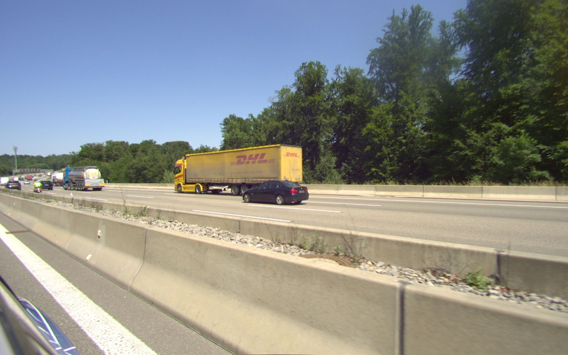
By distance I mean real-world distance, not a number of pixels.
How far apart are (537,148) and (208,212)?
29.0 m

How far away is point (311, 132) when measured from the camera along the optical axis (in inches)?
2270

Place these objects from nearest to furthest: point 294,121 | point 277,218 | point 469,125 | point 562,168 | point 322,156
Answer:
point 277,218 < point 322,156 < point 562,168 < point 469,125 < point 294,121

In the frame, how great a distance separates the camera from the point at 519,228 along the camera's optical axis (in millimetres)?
8499

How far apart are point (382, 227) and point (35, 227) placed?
10.0 metres

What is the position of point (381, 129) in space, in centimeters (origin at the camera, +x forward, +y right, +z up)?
(4937, 1708, 769)

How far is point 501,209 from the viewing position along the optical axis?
44.1 feet

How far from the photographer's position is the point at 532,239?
693cm

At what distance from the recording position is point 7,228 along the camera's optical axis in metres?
9.47

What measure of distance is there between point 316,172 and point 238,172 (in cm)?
716

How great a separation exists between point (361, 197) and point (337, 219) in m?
12.7

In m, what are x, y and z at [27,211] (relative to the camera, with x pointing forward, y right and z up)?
(9.91, -8.48, -1.16)

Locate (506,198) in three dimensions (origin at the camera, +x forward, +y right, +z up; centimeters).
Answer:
(1786, 1374, -129)

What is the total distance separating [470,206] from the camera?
15169 millimetres

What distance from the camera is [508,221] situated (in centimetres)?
958

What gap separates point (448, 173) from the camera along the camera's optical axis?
125 feet

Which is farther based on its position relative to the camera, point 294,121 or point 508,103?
point 294,121

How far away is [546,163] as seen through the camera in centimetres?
2656

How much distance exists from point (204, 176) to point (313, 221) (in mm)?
20412

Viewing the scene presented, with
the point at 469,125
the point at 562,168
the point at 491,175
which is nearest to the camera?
the point at 562,168

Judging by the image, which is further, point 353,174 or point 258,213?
point 353,174

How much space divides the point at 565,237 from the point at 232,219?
961 centimetres

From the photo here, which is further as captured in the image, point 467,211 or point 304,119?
point 304,119
